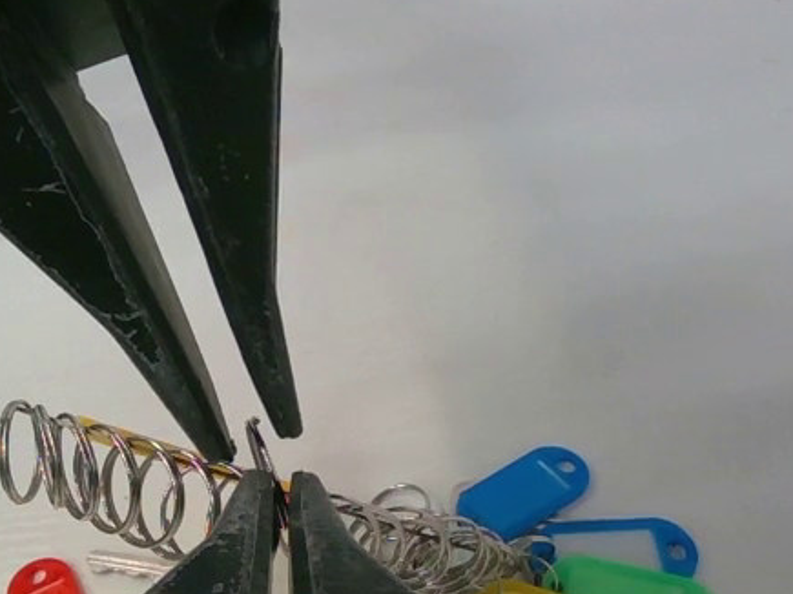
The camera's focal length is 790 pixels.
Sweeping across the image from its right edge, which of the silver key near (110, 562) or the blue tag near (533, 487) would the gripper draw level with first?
the blue tag

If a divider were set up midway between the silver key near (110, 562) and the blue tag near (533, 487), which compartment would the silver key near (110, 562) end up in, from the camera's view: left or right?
left

